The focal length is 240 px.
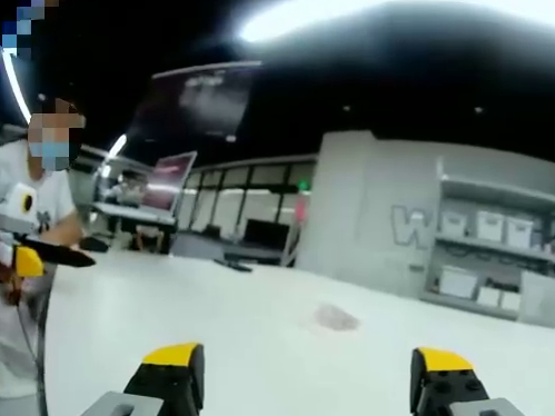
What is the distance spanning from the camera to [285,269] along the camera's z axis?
126.6 centimetres

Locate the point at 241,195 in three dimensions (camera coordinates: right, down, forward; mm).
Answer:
(-732, -271, 4836)

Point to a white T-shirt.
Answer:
(11, 170)

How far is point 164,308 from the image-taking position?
0.319 m

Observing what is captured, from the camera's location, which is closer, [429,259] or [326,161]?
[429,259]

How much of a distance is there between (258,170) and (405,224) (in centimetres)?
311.0

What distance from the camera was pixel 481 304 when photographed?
4.712 feet

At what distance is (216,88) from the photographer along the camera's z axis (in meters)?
0.810

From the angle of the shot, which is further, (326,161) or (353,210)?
(326,161)

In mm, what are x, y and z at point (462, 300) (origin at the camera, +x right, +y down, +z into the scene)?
(1696, 805, 1554)

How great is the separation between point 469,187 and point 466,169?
2.340 ft

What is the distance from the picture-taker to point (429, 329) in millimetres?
441

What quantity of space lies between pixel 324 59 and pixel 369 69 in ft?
1.690

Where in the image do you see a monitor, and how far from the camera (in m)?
(170, 184), 0.815 m

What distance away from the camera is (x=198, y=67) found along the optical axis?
2.795 feet

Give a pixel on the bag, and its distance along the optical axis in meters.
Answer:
(334,318), 0.442 meters

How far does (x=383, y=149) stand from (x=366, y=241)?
1299 millimetres

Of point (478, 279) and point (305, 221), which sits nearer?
point (478, 279)

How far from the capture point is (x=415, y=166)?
8.597ft

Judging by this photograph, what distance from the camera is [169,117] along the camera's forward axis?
0.834m
